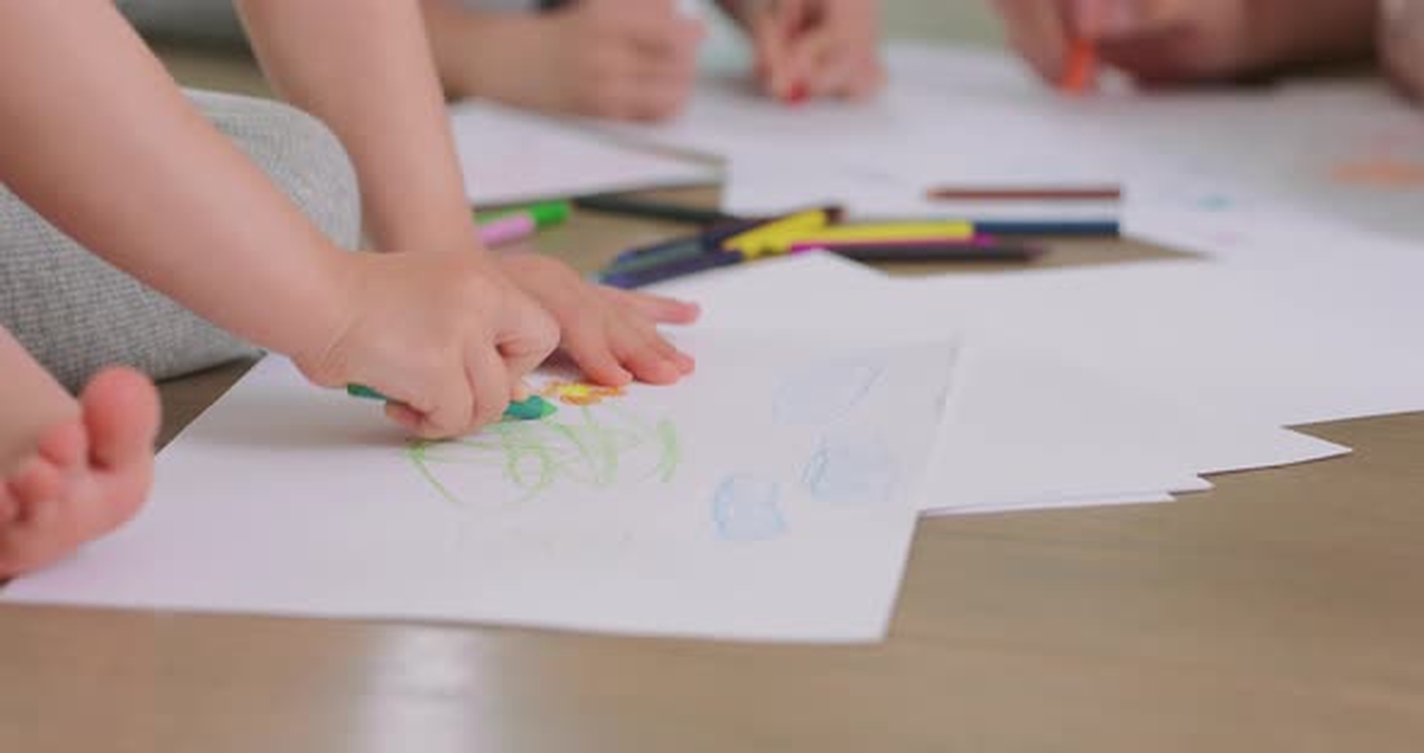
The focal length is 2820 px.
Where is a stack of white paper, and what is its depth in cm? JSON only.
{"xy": [553, 158], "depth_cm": 157.6}
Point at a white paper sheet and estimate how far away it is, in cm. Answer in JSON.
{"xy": [553, 503], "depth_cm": 96.7}
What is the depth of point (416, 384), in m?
0.981
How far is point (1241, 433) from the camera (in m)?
1.057
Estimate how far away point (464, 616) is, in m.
0.887
